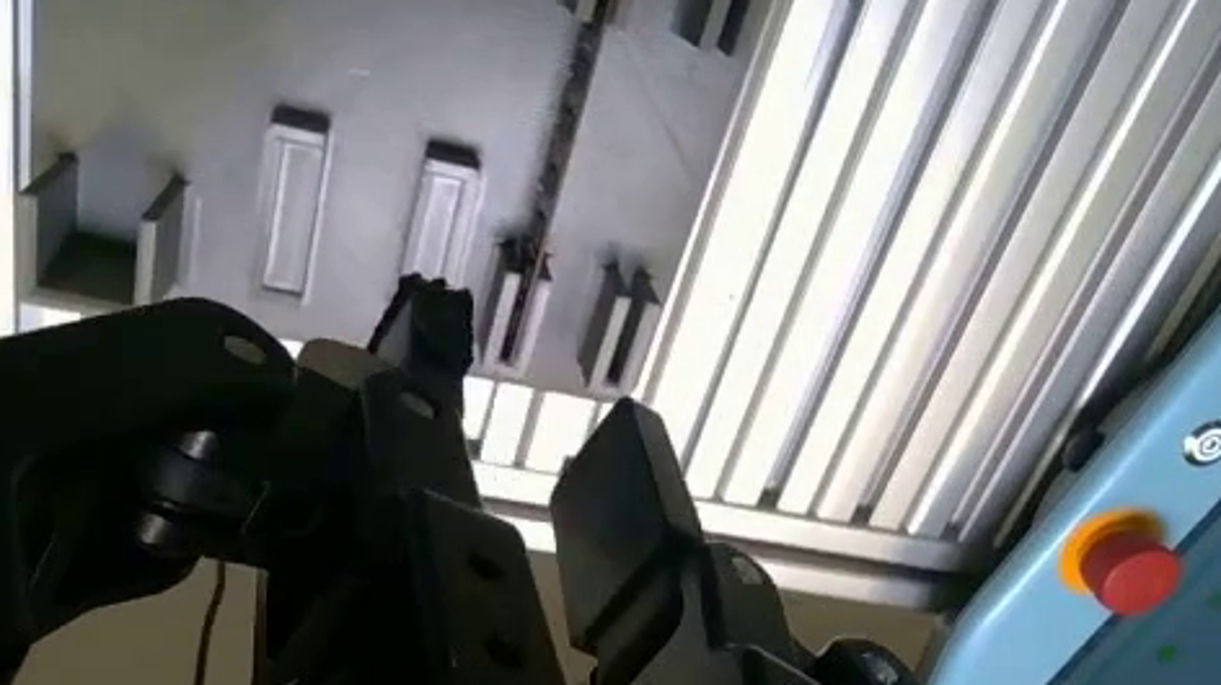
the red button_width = 2.9 cm.
